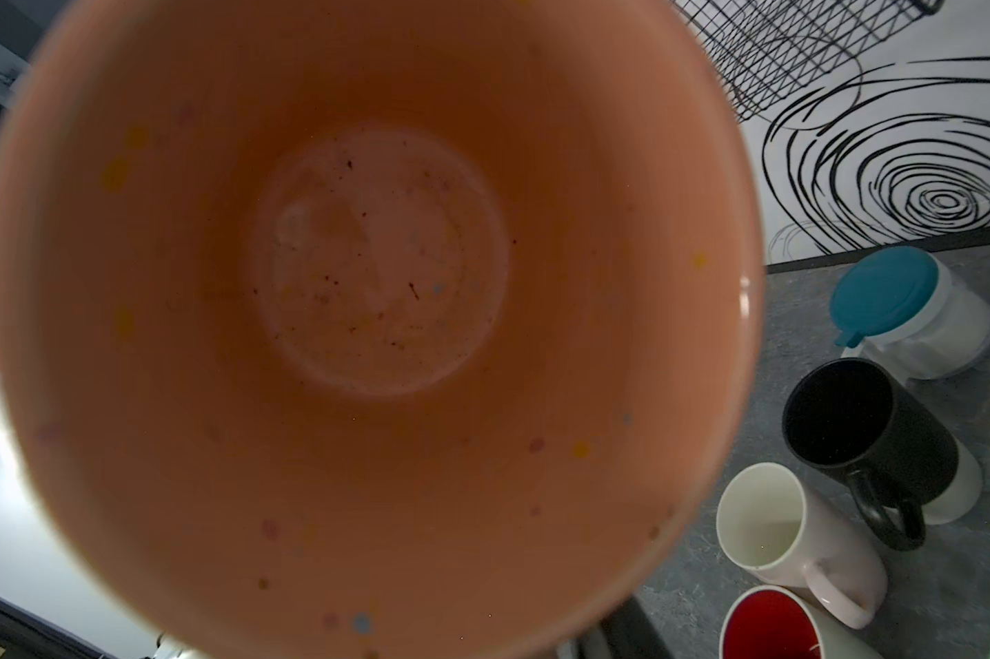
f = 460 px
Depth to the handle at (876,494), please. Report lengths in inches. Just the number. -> 13
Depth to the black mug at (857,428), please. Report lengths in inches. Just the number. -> 15
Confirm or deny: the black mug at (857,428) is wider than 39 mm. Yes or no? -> Yes
